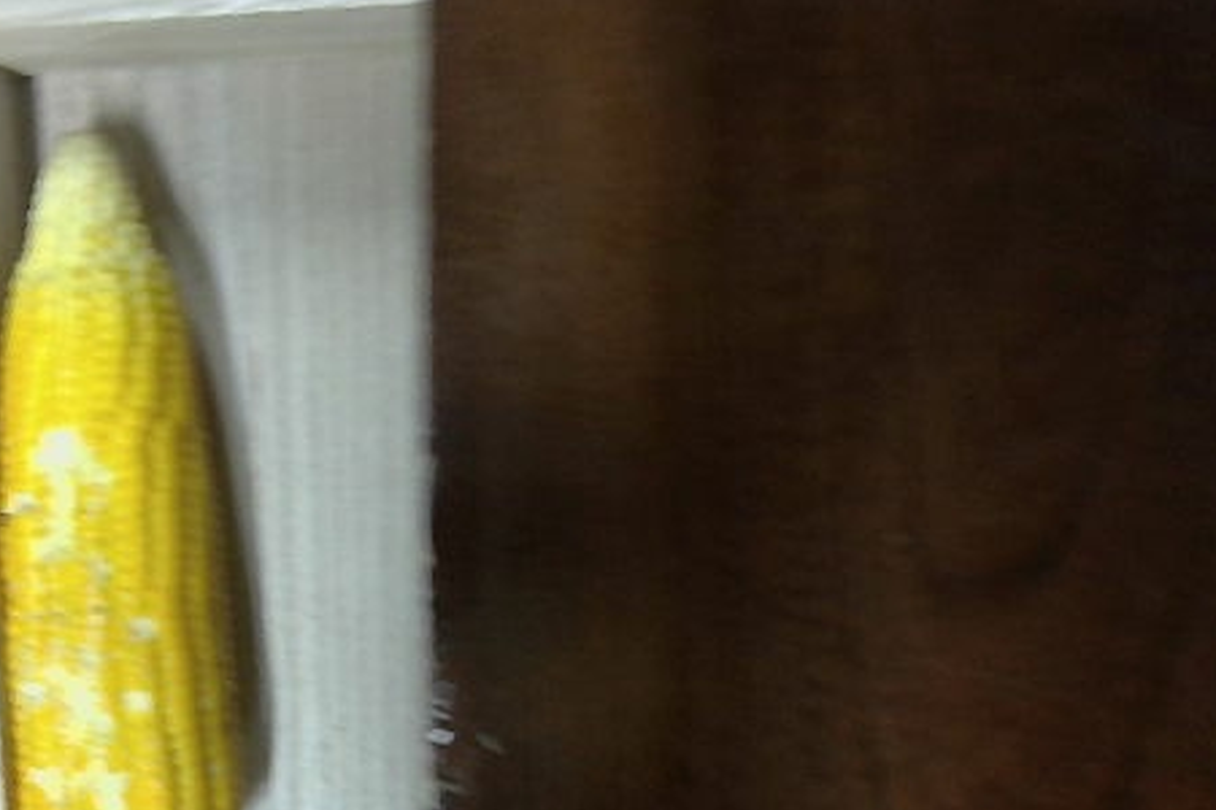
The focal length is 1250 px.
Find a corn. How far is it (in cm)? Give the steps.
Position in the image: (117, 646)
Edge pixels: (0, 534), (221, 527)
Size in the image = √((221 − 0)² + (534 − 527)²) = 221 px
Real size ≈ 4.8 cm
Depth = focal length × real size ÷ size in the image = 1250 × 4.8 ÷ 221 = 27.1 cm
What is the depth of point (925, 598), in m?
0.233
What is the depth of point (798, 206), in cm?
22.3
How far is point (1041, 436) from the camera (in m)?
0.229
